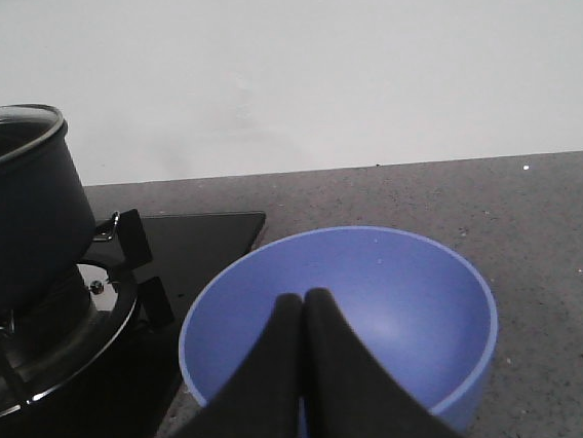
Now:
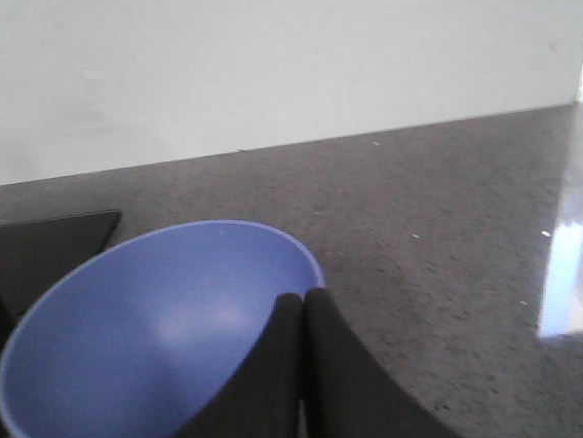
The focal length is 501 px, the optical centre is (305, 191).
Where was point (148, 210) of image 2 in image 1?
[289, 215]
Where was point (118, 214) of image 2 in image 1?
[264, 216]
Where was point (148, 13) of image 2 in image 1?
[306, 29]
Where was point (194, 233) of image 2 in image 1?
[350, 239]
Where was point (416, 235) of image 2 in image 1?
[580, 270]
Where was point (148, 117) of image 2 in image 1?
[293, 127]
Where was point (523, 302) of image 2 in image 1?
out of view
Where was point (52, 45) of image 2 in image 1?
[218, 56]
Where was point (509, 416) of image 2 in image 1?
out of view
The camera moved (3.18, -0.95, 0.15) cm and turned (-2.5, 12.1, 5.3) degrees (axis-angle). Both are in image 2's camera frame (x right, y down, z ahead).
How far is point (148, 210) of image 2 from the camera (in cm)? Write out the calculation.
In image 1: (289, 215)
Lens distortion: small
Corrected for the turn = (289, 215) rotated by (2.5, -12.1, -5.3) degrees = (182, 200)
Parallax in x = 182 - 148 = 34 px
Pixels from centre = 182 - 305 = -123 px
Depth = (focal length * move right - pixels from centre * move ahead) / parallax = (501 * 3.18 - (-123) * 0.15) / 34 = (1593.18 - (-18.45)) / 34 = 1611.63 / 34 = 47.4 cm
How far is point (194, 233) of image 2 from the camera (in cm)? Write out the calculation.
In image 1: (350, 239)
Lens distortion: small
Corrected for the turn = (350, 239) rotated by (2.5, -12.1, -5.3) degrees = (247, 218)
Parallax in x = 247 - 194 = 53 px
Pixels from centre = 247 - 305 = -58 px
Depth = (focal length * move right - pixels from centre * move ahead) / parallax = (501 * 3.18 - (-58) * 0.15) / 53 = (1593.18 - (-8.7)) / 53 = 1601.88 / 53 = 30.2 cm
